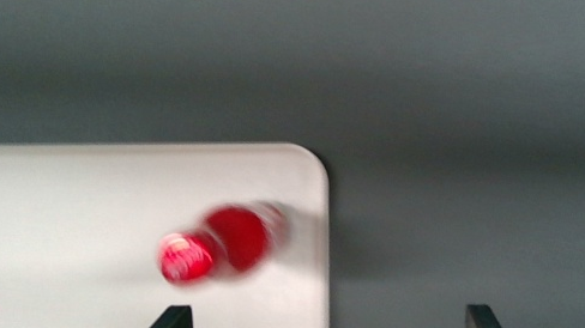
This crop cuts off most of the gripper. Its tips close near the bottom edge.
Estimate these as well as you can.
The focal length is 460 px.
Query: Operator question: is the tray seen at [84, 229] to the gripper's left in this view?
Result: yes
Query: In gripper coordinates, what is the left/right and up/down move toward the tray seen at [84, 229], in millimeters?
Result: The gripper should go 235 millimeters left and 46 millimeters down.
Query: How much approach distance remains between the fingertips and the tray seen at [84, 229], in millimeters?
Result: Still 255 millimeters.
